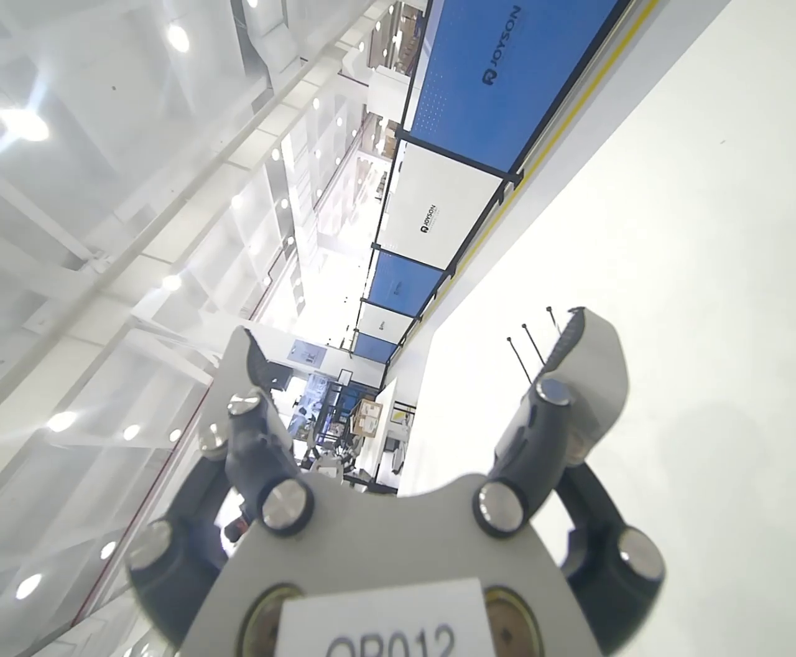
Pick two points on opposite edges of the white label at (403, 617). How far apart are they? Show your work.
Actual size ≈ 3.1 cm
Edge pixels: (280, 617), (486, 617)
Apparent size = 486 - 280 = 206 px
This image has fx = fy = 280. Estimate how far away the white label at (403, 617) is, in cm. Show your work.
Distance from the camera = focal length × actual size / apparent size = 280 × 3.1 / 206 = 4.2 cm
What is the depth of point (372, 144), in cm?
547.6
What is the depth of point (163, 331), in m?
3.509
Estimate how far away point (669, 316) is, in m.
0.229
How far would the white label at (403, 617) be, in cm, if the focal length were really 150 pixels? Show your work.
Distance from the camera = focal length × actual size / apparent size = 150 × 3.1 / 206 = 2.3 cm
